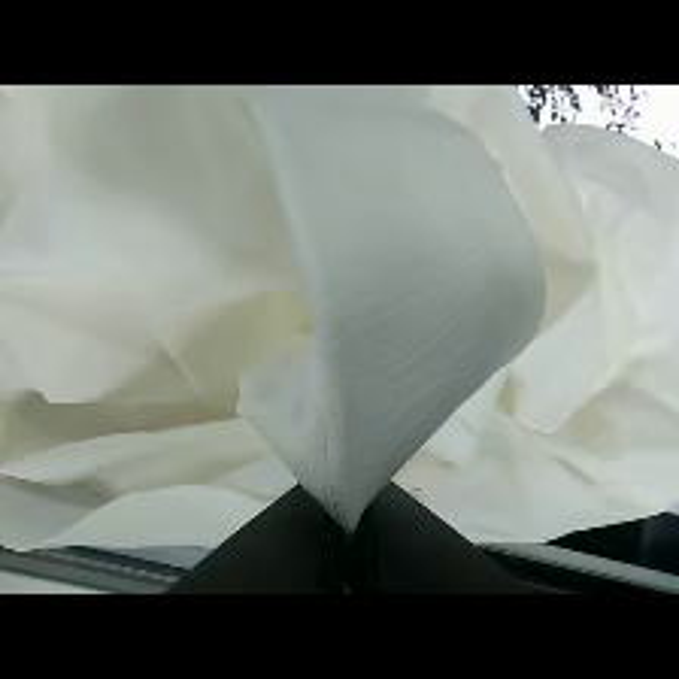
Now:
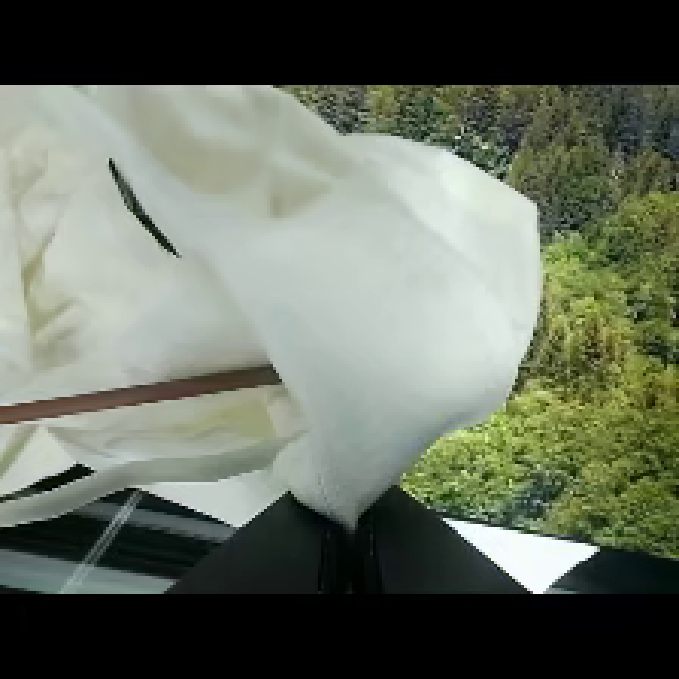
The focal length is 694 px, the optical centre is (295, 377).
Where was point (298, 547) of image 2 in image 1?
on the gripper
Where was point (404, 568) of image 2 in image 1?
on the gripper
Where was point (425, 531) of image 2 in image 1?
on the gripper
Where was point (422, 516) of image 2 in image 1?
on the gripper
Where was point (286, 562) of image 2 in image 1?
on the gripper
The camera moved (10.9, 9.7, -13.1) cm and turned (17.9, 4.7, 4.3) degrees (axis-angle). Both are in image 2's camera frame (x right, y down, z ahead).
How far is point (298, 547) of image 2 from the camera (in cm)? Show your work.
In image 1: it moves with the camera, so can't triangulate
Depth ~ 11.7 cm
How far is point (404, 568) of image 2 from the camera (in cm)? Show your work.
In image 1: it moves with the camera, so can't triangulate
Depth ~ 11.0 cm
